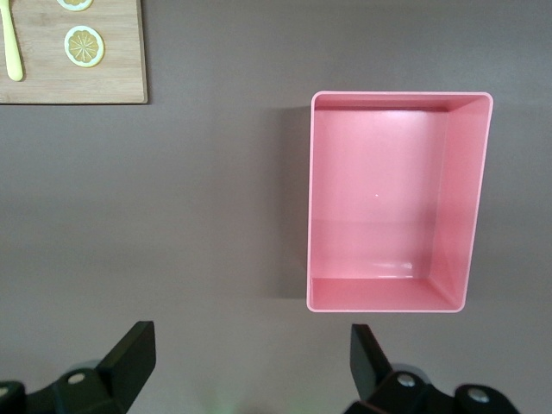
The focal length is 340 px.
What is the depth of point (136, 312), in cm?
62.3
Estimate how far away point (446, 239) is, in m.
0.56
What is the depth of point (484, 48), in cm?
51.7
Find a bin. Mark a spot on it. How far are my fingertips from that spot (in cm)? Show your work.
Where the fingertips would meet: at (256, 329), depth: about 16.4 cm
Bin: at (466, 181), depth: about 50.0 cm
Forward = object depth - fingertip depth = 50.0 - 16.4 = 33.6 cm
Right of the fingertips: about 29.4 cm
Down from the fingertips: about -10.0 cm
Straight-line distance = sqrt(forward^2 + right^2 + down^2) = sqrt(33.6^2 + 29.4^2 + (-10.0)^2) = 45.8 cm
